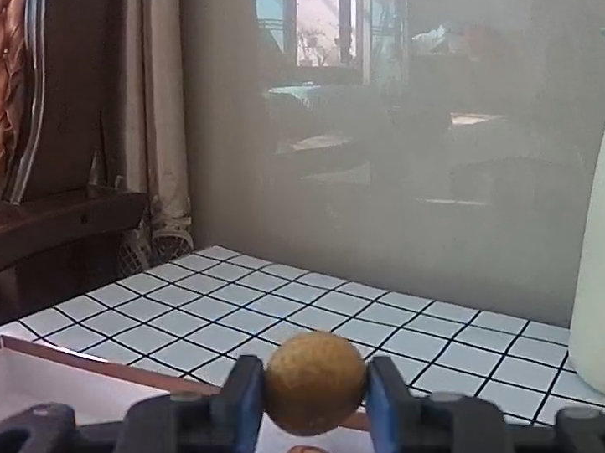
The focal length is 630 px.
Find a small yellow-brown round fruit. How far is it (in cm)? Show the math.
Pixel: (314, 373)
Edge pixels: (315, 331), (315, 434)
Apparent size = 434 − 331 = 103 px
Physical size ≈ 2.3 cm
Distance from the camera = focal length × physical size / apparent size = 630 × 2.3 / 103 = 14.1 cm
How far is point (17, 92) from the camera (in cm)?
63.6
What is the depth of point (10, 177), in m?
0.644
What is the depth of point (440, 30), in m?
0.553
